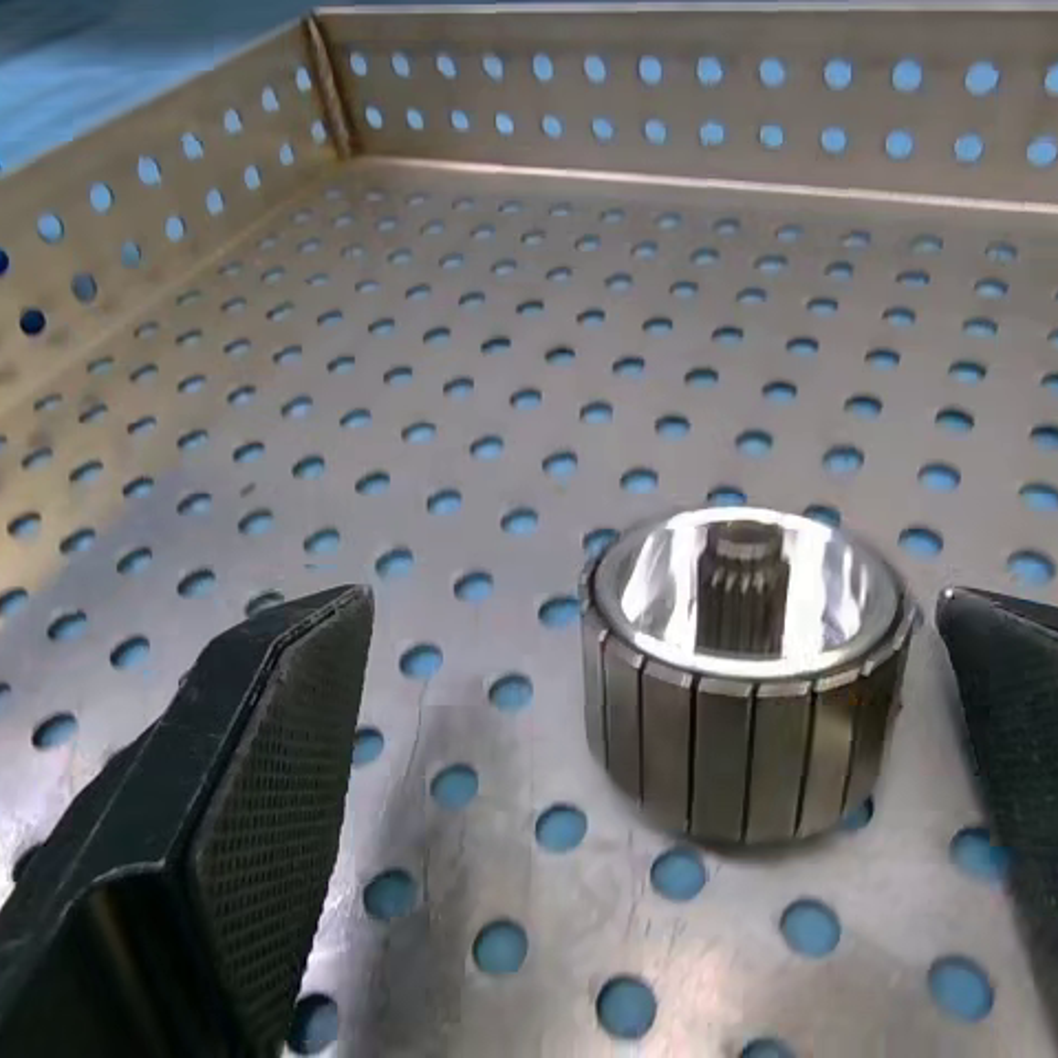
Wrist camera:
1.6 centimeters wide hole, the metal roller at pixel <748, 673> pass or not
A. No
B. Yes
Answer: A
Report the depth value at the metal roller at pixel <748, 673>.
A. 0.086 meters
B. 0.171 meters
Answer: A
